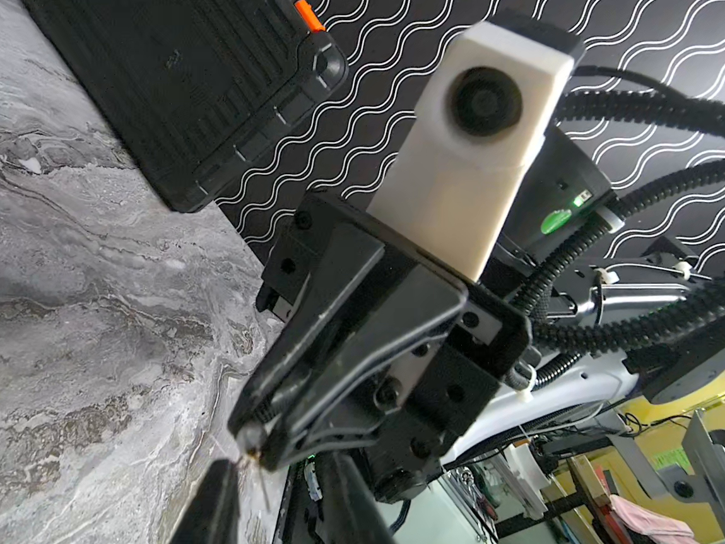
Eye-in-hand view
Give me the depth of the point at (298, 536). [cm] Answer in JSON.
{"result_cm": 41.6}
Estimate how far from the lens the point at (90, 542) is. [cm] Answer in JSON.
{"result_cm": 24.9}
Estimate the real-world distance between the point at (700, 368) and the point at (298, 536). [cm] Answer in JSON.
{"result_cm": 36.7}
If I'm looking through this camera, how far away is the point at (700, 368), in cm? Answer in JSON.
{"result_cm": 40.0}
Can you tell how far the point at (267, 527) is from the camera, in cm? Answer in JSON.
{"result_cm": 39.8}
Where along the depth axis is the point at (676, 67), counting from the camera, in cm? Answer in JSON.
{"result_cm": 61.1}
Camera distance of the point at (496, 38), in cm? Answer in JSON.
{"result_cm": 16.2}
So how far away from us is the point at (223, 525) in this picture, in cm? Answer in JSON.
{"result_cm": 7.4}
